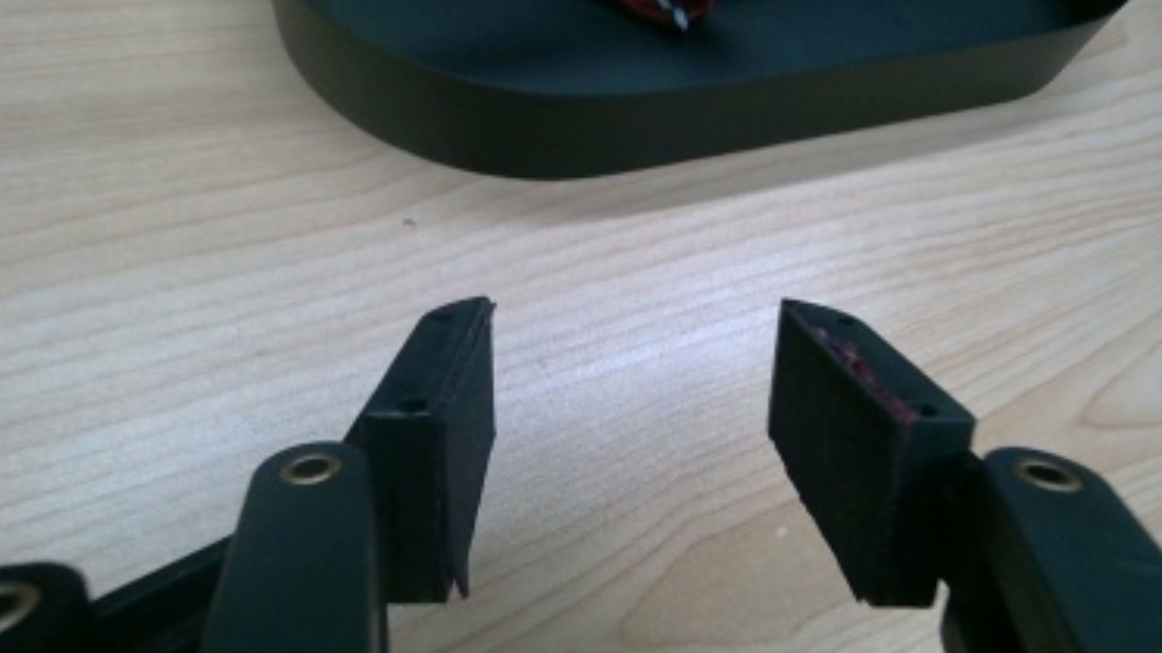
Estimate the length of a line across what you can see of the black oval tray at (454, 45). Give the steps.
Actual size ≈ 23.7 cm
Opposite edges: (295, 59), (1066, 59)
Size in pixels = 1066 - 295 = 771 px
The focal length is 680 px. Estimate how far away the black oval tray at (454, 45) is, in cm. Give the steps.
Distance from the camera = focal length × actual size / size in pixels = 680 × 23.7 / 771 = 20.9 cm
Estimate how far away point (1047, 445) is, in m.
0.163
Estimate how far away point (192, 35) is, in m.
0.190
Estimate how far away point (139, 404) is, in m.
0.135
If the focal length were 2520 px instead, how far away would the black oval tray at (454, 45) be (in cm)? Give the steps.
Distance from the camera = focal length × actual size / size in pixels = 2520 × 23.7 / 771 = 77.5 cm
